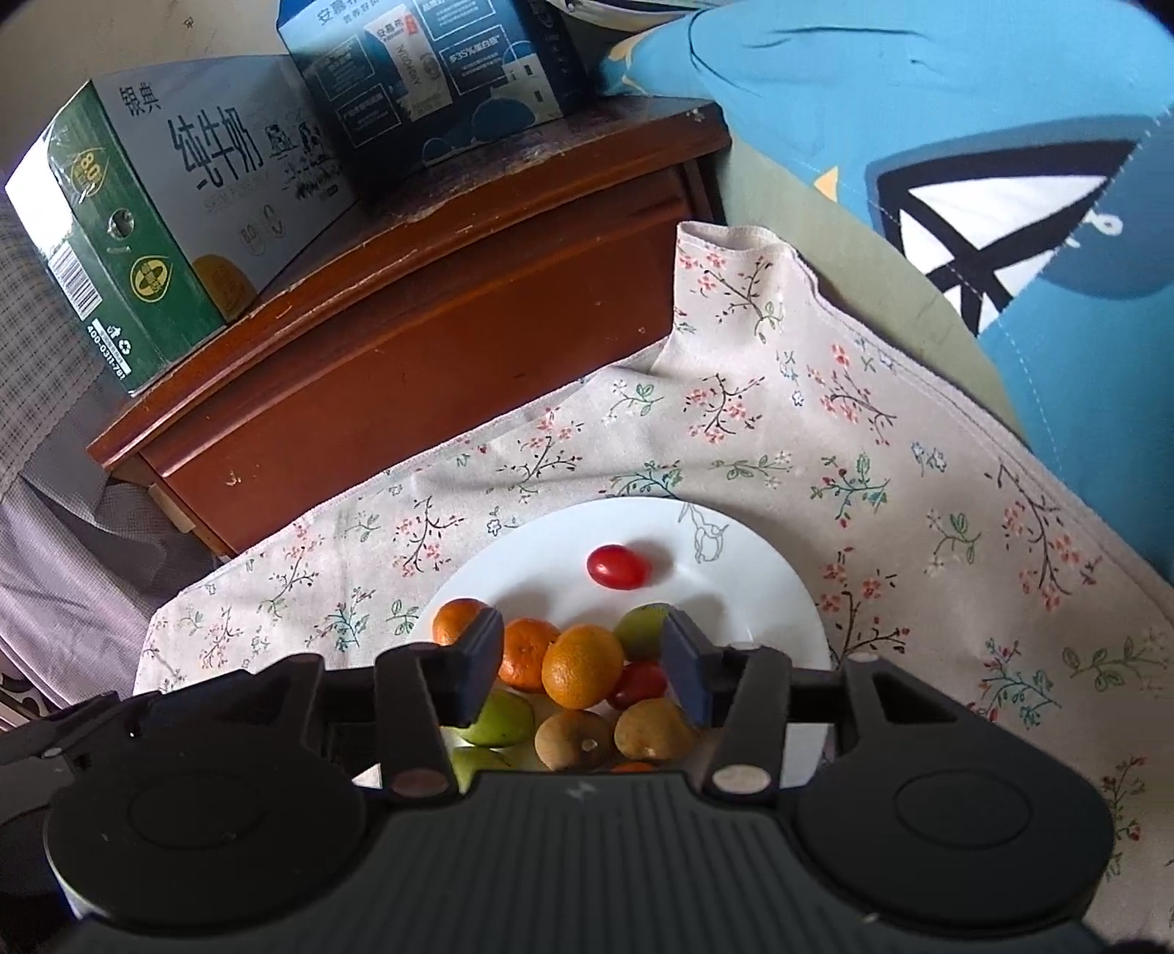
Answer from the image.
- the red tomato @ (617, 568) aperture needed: 2.1 cm
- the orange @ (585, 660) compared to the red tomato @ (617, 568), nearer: The orange
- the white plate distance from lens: 24.1 cm
